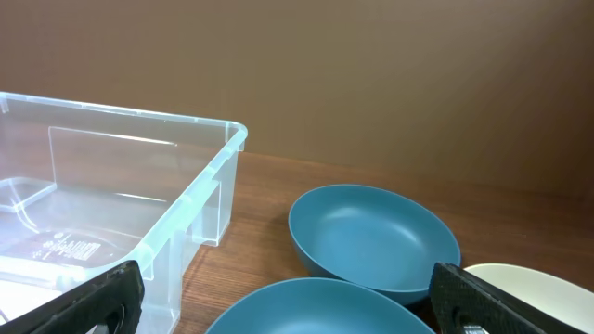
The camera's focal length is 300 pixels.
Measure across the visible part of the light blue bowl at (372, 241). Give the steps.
Physical size ~ 19.0 cm
Edges: (289, 214), (438, 261)
Size in pixels = sqrt((438 - 289)**2 + (261 - 214)**2) = 156 px
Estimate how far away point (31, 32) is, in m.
0.592
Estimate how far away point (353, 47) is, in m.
0.533
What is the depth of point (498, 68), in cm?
51.9
